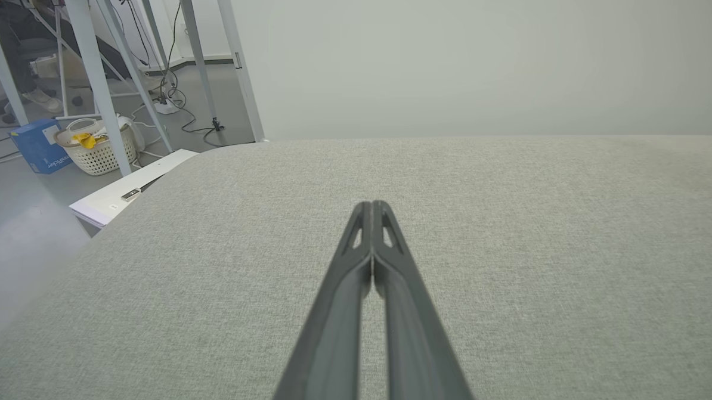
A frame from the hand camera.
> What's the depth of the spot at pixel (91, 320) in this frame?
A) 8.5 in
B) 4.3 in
A) 8.5 in
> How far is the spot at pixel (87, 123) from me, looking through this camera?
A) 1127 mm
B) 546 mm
A) 1127 mm
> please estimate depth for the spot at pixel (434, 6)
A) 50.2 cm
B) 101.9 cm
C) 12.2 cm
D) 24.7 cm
A) 50.2 cm
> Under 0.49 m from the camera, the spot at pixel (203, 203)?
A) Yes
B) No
A) Yes
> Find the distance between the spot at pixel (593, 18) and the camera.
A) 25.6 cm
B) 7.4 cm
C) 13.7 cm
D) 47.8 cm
D) 47.8 cm
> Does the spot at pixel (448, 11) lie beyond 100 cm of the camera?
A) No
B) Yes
A) No
